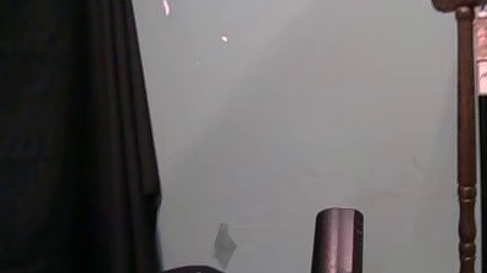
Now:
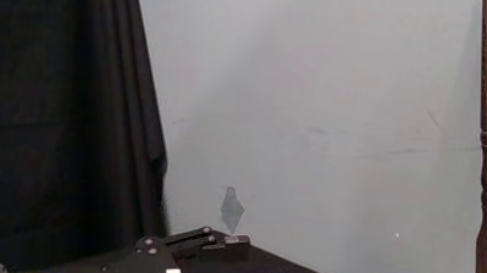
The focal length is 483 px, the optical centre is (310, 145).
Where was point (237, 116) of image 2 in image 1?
[231, 155]
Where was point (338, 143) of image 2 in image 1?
[328, 185]
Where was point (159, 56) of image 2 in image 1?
[156, 94]
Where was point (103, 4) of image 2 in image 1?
[103, 43]
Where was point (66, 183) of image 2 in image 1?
[61, 217]
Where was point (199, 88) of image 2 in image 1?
[194, 126]
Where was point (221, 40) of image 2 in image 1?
[217, 82]
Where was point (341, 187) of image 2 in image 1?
hidden
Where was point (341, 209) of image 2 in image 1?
hidden
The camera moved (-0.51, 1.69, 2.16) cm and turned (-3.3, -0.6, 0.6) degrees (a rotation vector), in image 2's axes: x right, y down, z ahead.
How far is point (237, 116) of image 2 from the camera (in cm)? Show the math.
Same point in image 1: (231, 155)
Lens distortion: small
Corrected for the turn = (231, 155) rotated by (3.3, 0.6, -0.6) degrees = (236, 128)
Parallax in y = 128 - 116 = 12 px
Pixels from centre = 128 - 145 = -17 px
Depth = (focal length × move down - pixels from centre × move ahead) / parallax = (483 × 1.69 - (-17) × 2.16) / 12 = (816.27 - (-36.72)) / 12 = 852.99 / 12 = 71.1 cm
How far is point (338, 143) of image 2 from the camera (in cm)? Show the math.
Same point in image 1: (328, 185)
Lens distortion: small
Corrected for the turn = (328, 185) rotated by (3.3, 0.6, -0.6) degrees = (333, 157)
Parallax in y = 157 - 143 = 14 px
Pixels from centre = 157 - 145 = 12 px
Depth = (focal length × move down - pixels from centre × move ahead) / parallax = (483 × 1.69 - 12 × 2.16) / 14 = (816.27 - 25.92) / 14 = 790.35 / 14 = 56.5 cm
